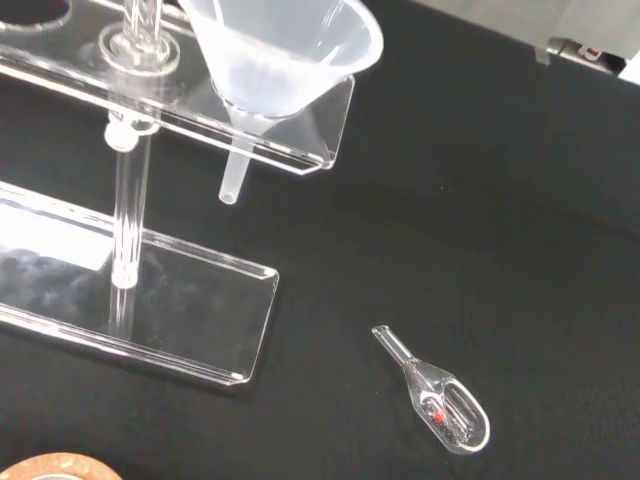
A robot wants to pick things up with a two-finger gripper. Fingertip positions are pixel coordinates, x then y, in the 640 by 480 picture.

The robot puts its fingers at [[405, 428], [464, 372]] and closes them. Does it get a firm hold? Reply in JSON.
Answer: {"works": true}

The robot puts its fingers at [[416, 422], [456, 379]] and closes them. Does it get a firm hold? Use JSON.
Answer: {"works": true}

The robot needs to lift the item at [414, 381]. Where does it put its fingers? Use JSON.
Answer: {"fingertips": [[395, 413], [463, 373]]}

